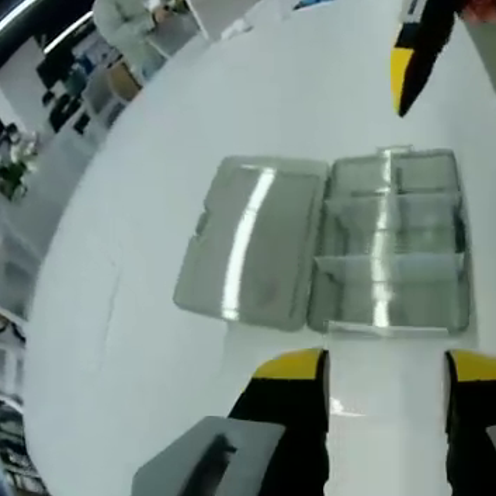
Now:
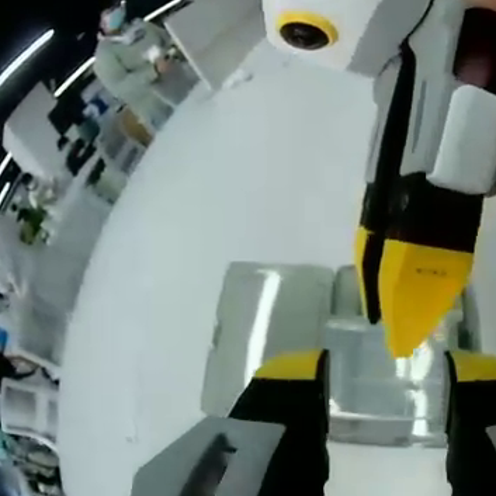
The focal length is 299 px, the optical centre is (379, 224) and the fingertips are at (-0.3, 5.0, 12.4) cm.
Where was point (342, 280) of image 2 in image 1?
[338, 172]
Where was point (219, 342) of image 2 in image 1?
[204, 229]
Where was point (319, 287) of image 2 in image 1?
[313, 179]
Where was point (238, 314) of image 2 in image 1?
[227, 203]
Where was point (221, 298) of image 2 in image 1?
[210, 189]
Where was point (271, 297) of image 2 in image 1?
[263, 189]
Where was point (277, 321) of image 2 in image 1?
[268, 209]
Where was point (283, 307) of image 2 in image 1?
[274, 198]
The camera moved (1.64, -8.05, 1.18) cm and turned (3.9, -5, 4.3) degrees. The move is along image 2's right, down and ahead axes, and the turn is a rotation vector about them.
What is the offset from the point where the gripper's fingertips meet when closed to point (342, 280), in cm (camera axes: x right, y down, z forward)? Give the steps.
In image 1: (338, 172)
Lens distortion: small
Corrected for the turn = (338, 172) rotated by (-3.9, 5, -4.3) degrees = (362, 195)
Shift in y = 195 - 280 = -85 px
Pixels from centre = 195 - 224 = -29 px
Depth = (focal length * move down - pixels from centre * move ahead) / shift = (299 * (-8.05) - (-29) * 1.18) / (-85) = (-2406.95 - (-34.22)) / (-85) = -2372.73 / (-85) = 27.9 cm
Right of the camera ≈ -3.6 cm
Down from the camera ≈ 5.4 cm
From the fingertips = (right, down, depth) - fingertips = (-3.6, 5.4, 27.9) - (-0.3, 5.0, 12.4) = (-3.3, 0.4, 15.5) cm
Would closing now pinch that exact spot? no
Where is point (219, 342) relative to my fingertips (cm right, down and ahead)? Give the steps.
In image 1: (204, 229)
Lens distortion: too large to triangulate
Depth by eye ≈ 24.4 cm
Right of the camera ≈ -15.6 cm
Down from the camera ≈ 11.5 cm
From the fingertips = (right, down, depth) - fingertips = (-15.6, 11.5, 24.4) - (-0.3, 5.0, 12.4) = (-15.3, 6.5, 12.0) cm
Would closing now pinch that exact spot? no
